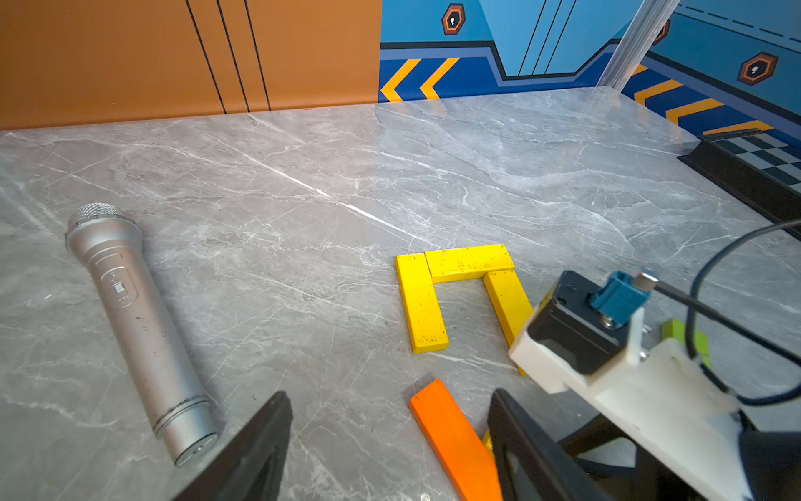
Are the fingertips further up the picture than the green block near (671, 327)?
No.

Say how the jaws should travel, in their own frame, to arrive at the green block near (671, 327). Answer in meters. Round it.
In the gripper's own frame, the offset from the fingertips to the green block near (671, 327) is 0.27 m right, 0.10 m down and 0.14 m forward.

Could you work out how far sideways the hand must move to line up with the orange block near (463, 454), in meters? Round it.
0.05 m right to line up with the orange block near (463, 454).

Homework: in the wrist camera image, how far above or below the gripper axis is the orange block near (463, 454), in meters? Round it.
You need 0.12 m down.

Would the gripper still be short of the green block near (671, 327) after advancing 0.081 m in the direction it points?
Yes

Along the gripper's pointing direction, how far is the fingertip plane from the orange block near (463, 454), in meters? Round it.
About 0.05 m along the axis.

